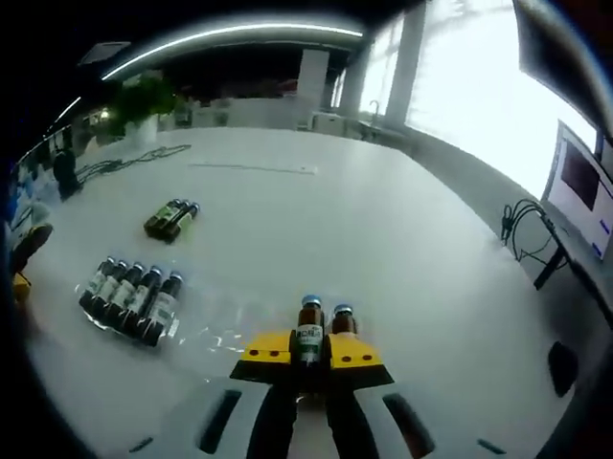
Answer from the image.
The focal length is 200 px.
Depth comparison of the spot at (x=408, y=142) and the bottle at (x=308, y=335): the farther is the spot at (x=408, y=142).
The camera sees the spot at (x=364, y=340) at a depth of six inches.
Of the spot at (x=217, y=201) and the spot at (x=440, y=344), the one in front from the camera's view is the spot at (x=440, y=344).
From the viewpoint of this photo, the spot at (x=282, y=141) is twenty-six inches away.
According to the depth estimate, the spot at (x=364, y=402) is two inches from the camera.
